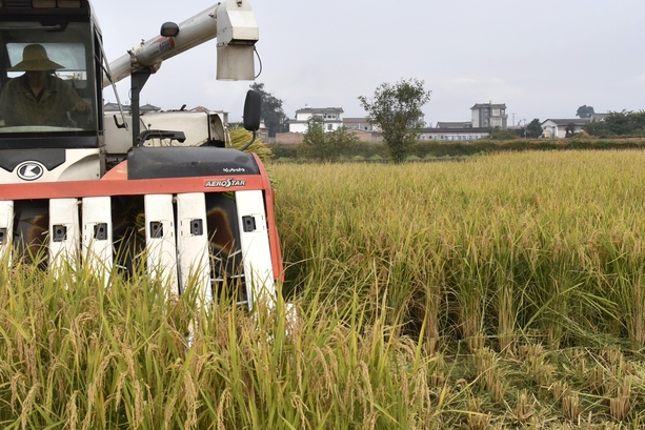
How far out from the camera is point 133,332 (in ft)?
7.82

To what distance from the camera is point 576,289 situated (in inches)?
168

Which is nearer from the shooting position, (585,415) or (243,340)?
(243,340)

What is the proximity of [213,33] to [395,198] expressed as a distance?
2.42 m

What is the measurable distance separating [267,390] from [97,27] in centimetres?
354

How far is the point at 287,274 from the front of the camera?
5397mm

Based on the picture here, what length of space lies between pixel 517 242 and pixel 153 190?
2.32 metres

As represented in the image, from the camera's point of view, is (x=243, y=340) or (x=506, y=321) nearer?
(x=243, y=340)

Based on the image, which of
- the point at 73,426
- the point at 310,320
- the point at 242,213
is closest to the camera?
the point at 73,426

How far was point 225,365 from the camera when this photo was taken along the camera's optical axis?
2184 millimetres

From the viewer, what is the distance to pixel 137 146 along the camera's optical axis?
4.42 meters

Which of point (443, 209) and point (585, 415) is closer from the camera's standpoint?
point (585, 415)

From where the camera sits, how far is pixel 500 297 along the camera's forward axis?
4373 millimetres

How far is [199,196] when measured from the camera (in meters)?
3.98

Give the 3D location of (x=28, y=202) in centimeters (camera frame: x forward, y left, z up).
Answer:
(401, 168, 8)

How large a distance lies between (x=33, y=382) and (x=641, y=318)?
3444mm

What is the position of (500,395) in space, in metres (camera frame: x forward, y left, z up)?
(3.37, -0.87, -0.88)

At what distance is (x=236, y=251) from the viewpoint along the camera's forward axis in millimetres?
3827

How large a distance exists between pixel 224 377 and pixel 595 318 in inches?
119

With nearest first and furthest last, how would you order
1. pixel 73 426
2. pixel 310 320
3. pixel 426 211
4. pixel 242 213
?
pixel 73 426
pixel 310 320
pixel 242 213
pixel 426 211

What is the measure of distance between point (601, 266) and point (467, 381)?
131 cm

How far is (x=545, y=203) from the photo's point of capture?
6360mm

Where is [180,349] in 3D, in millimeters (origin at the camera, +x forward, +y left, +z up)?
(2377, 482, -456)
